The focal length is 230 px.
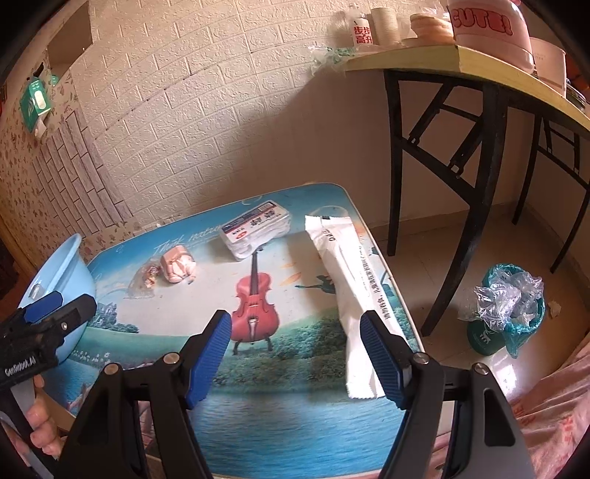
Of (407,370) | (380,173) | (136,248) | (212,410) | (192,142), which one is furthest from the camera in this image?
(380,173)

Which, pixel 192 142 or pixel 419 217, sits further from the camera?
pixel 419 217

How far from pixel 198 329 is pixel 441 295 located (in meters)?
0.555

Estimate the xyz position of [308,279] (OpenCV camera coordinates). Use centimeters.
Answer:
(1.1, 2.4, 20.5)

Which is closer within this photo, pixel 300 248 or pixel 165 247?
pixel 300 248

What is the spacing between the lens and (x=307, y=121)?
0.632 metres

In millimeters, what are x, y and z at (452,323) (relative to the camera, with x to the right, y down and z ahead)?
(553, 248, 629)

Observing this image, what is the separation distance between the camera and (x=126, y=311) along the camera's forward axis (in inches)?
8.79

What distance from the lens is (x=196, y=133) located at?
625 mm

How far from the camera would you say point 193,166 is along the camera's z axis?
0.704m

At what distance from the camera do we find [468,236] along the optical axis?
1.118 feet

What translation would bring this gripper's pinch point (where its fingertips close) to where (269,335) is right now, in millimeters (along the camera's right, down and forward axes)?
(-22, 29, 41)

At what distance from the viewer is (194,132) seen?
24.42 inches

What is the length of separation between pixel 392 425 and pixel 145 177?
966 millimetres

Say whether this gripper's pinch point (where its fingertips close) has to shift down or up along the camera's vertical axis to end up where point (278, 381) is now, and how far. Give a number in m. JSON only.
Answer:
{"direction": "down", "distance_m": 0.053}

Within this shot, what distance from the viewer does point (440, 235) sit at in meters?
0.915

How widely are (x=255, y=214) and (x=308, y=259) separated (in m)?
0.088

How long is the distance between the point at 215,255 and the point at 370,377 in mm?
218

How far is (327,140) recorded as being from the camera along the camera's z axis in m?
0.677

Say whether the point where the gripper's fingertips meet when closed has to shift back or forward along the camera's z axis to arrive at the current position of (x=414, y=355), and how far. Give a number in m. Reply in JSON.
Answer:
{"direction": "back", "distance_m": 0.057}

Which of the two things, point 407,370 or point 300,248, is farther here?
point 300,248

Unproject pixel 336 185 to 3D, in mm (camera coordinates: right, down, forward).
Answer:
(61, -103, 328)

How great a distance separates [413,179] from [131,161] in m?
1.112

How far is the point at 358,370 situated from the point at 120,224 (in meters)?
1.144

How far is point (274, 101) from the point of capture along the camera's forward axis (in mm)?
579

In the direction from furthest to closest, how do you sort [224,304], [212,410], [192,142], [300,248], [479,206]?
[192,142] → [479,206] → [300,248] → [224,304] → [212,410]

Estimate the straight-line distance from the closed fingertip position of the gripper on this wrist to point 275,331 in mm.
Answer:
52
